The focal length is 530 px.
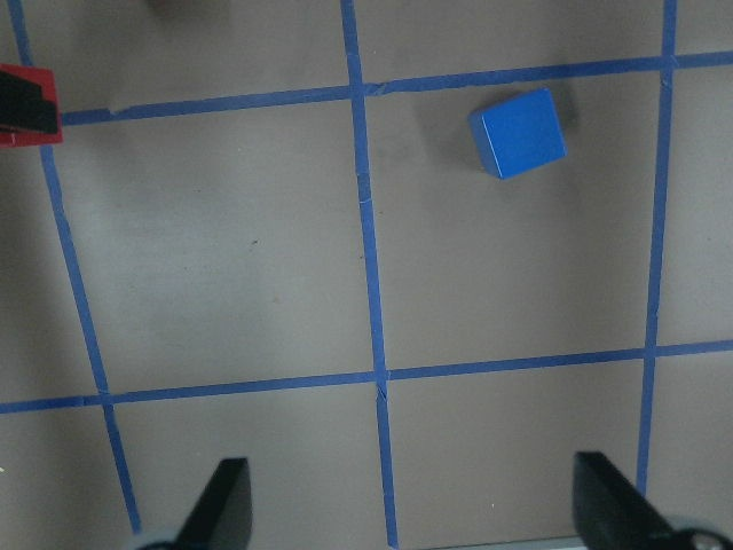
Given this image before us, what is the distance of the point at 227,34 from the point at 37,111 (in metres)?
0.14

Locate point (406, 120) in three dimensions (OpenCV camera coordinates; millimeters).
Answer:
(26, -118, 414)

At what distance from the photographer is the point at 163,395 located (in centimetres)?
47.5

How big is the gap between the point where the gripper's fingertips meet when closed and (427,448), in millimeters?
352

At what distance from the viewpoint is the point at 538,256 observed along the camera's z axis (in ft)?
1.46

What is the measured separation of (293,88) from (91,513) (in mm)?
441

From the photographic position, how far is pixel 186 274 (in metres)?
0.45

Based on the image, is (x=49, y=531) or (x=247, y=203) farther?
(x=49, y=531)

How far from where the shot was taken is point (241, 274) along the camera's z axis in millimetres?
446

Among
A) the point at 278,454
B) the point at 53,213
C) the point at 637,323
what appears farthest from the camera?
the point at 278,454

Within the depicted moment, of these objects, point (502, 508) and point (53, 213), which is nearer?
point (53, 213)

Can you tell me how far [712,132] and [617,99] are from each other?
0.274 feet

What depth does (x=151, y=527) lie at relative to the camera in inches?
20.19

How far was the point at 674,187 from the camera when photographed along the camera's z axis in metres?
0.43

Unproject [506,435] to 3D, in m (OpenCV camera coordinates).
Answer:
(0.124, 0.153, 0.491)

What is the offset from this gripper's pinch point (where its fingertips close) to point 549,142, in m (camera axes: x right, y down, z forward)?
(0.112, -0.150, 0.211)

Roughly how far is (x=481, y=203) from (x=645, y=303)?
0.560 feet

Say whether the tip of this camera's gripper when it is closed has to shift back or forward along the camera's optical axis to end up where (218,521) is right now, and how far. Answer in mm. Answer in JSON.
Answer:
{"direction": "back", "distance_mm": 45}

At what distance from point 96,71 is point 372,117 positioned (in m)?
0.21

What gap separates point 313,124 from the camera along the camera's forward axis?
1.358ft

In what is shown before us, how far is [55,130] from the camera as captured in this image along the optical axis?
366 millimetres

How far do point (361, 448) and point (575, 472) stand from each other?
1.222 ft

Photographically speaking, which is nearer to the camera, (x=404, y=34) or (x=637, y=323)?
(x=404, y=34)

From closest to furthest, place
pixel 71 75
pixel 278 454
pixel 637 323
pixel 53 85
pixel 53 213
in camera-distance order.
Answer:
1. pixel 53 85
2. pixel 71 75
3. pixel 53 213
4. pixel 637 323
5. pixel 278 454

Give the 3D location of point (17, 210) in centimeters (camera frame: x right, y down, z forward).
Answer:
(-29.0, -5.0, 42.9)

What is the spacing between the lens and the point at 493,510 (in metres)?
0.51

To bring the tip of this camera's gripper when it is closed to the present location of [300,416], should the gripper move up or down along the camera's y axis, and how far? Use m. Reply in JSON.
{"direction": "down", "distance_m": 0.072}
